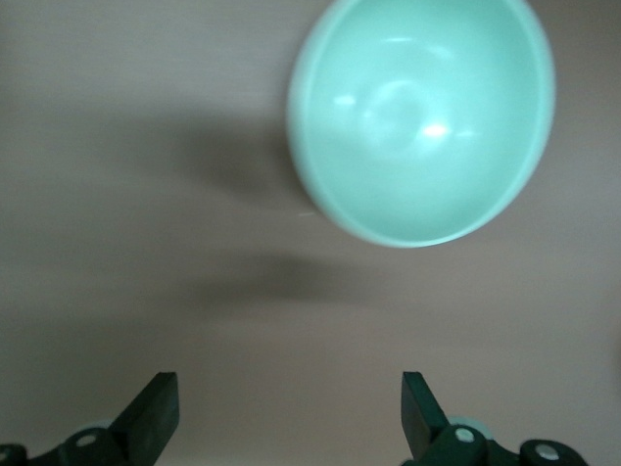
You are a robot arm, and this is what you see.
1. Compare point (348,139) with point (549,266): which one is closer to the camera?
Point (348,139).
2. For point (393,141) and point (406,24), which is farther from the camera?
Point (393,141).
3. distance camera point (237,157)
23.8 centimetres.
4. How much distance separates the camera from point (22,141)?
21.7 centimetres.
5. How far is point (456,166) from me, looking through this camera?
23.0 centimetres.
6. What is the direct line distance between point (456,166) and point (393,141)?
4.2 centimetres.
